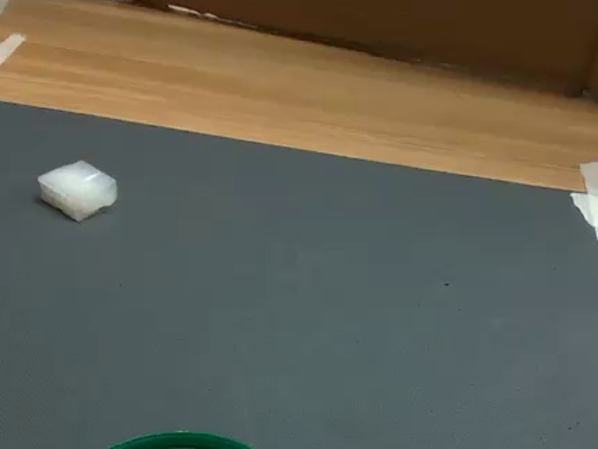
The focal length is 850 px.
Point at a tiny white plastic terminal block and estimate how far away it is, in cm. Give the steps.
Location: (77, 188)
Endpoints: (50, 204), (107, 175)
Size in pixels = √((107 − 50)² + (204 − 175)²) = 64 px
Real size ≈ 2.9 cm
Depth = focal length × real size ÷ size in pixels = 850 × 2.9 ÷ 64 = 38.5 cm
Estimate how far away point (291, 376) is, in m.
0.33
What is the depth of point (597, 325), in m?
0.38
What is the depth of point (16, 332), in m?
0.33
